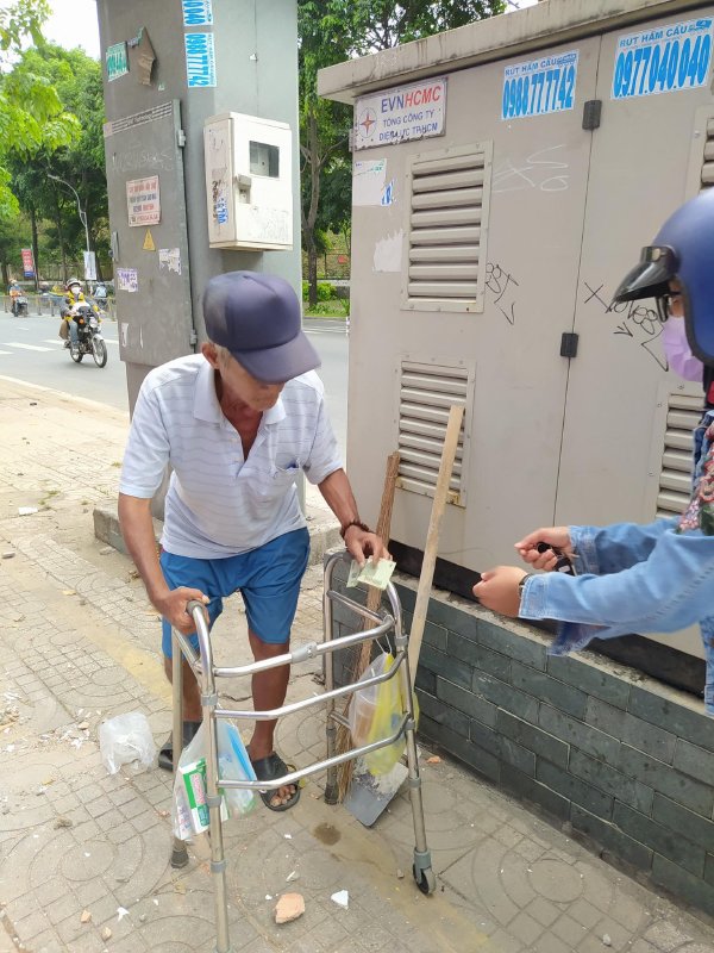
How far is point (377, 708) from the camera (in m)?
2.297
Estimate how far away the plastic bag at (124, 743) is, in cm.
284.0
